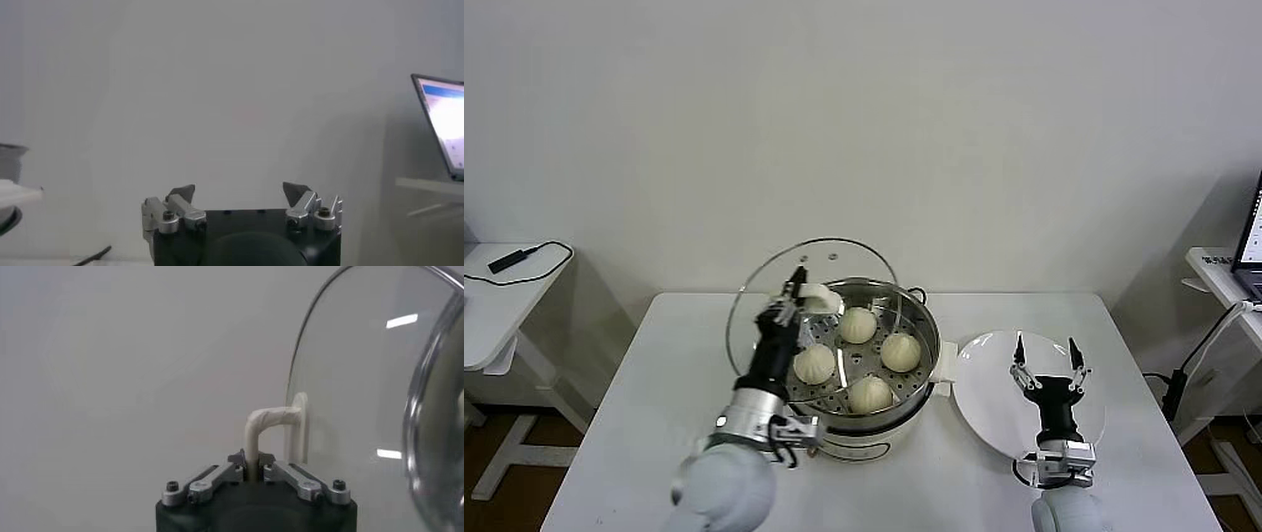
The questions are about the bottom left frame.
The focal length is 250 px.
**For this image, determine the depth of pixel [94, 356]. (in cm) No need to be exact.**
49 centimeters from the camera.

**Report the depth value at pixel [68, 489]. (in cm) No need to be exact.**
Pixel [68, 489] sits about 45 centimeters away.

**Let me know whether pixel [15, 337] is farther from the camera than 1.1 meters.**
No

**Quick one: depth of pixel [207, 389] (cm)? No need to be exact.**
Estimated at 47 centimeters.

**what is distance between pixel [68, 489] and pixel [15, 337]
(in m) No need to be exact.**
0.32 meters or so.

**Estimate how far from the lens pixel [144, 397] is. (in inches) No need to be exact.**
Maybe 18 inches.

